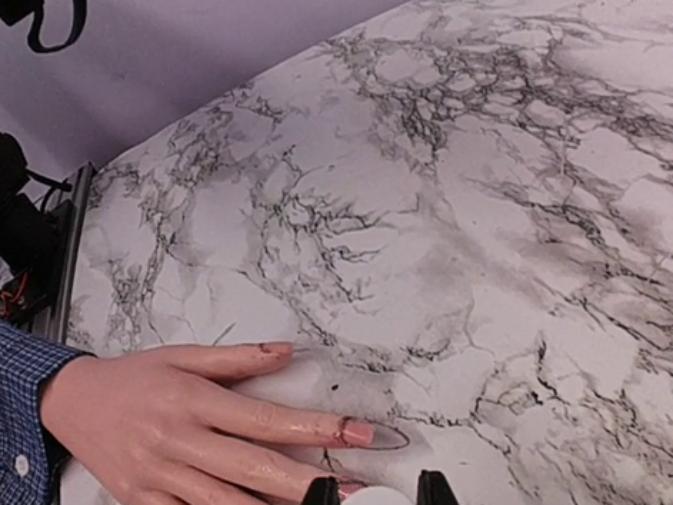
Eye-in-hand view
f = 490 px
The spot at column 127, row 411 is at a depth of 202 millimeters.
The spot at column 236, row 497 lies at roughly 170 millimeters from the camera.
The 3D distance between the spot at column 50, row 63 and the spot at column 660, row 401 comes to 711 millimeters.
